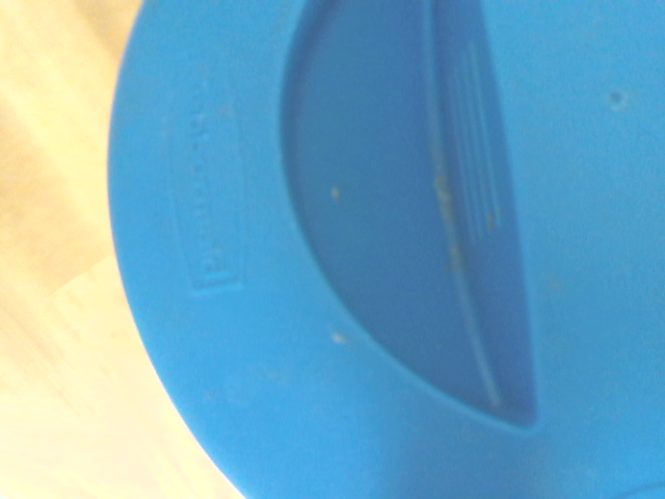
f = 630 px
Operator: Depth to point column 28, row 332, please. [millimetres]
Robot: 369
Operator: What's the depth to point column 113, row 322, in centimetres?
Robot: 38
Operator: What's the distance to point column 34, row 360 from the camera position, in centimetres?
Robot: 38
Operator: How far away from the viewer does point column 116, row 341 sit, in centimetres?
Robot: 38
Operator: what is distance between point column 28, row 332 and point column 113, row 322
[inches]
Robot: 2
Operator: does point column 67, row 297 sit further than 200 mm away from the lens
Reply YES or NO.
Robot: YES
